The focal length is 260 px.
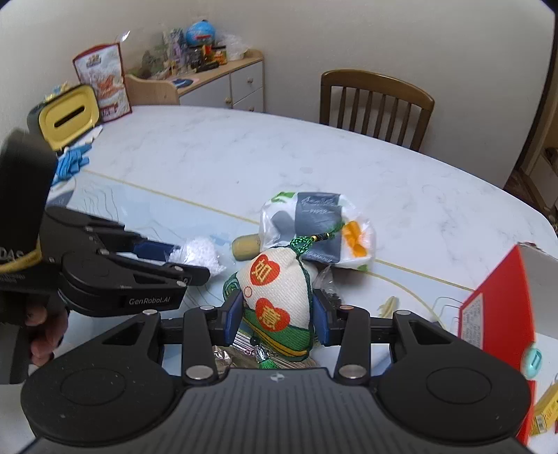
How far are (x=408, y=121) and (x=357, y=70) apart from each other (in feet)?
0.952

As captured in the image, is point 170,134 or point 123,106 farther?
point 123,106

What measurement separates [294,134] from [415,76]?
779mm

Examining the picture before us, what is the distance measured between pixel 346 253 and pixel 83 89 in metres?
0.714

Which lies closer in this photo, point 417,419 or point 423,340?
point 417,419

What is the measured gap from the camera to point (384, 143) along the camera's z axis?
18.05 inches

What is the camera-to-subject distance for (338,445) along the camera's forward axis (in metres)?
0.035

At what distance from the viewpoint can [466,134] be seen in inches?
34.17

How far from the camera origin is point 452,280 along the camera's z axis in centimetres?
25.2

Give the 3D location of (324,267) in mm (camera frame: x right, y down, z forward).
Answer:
(43, 31, 232)

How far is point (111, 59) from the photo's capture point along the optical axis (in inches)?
18.31

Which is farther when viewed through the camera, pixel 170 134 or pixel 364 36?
pixel 364 36

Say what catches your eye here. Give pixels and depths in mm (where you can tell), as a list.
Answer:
- yellow-lidded container (66, 116): 446 mm
- cream fabric sachet (275, 283): 134 mm
- open red box (495, 314)

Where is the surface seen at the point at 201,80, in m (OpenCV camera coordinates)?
(-0.238, -0.484, 0.702)

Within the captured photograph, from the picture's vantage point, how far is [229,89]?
842 millimetres

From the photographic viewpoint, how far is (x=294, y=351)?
0.130 meters

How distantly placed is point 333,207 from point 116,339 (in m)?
0.201

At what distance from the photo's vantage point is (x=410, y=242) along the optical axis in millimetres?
291
